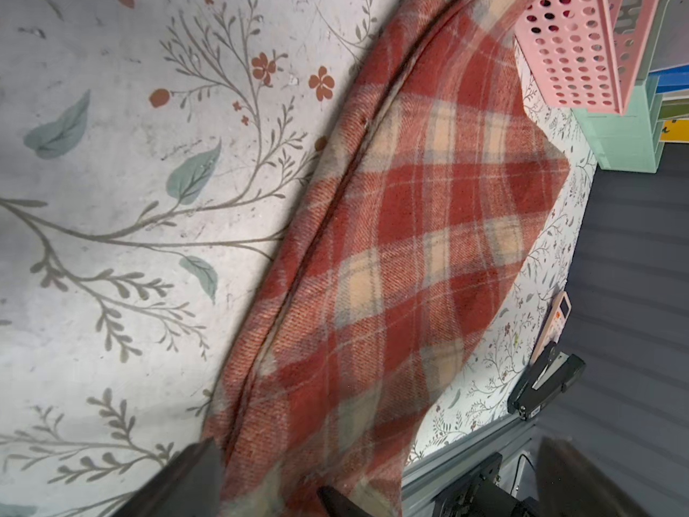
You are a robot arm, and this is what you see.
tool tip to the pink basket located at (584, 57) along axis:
31 cm.
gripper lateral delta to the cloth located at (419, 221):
3 cm right.
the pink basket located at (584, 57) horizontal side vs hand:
Right.
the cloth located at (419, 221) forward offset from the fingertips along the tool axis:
19 cm.
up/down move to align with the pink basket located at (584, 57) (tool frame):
9 cm up.
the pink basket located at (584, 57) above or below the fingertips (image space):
Above.
